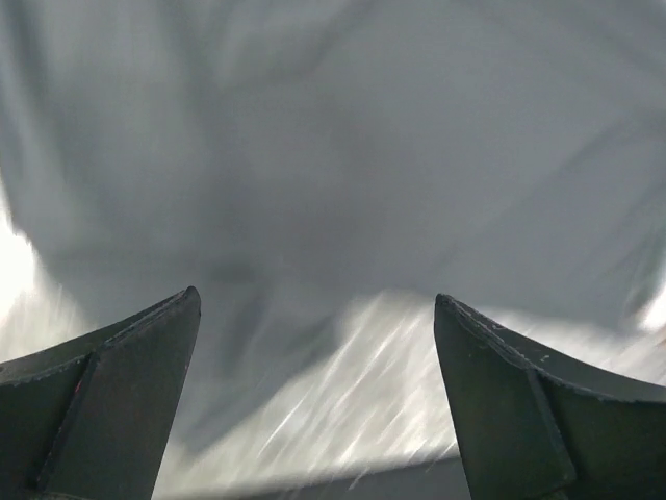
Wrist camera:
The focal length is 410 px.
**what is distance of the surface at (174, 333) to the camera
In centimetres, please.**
Its depth is about 12.6 centimetres.

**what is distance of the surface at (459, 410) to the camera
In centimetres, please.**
Its depth is about 11.8 centimetres.

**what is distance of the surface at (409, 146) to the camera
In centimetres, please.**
Its depth is about 27.1 centimetres.

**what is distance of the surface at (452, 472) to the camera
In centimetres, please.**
Its depth is about 37.8 centimetres.

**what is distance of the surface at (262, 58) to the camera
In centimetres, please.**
Its depth is about 21.9 centimetres.

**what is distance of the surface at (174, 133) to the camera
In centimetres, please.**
Its depth is about 21.0 centimetres.

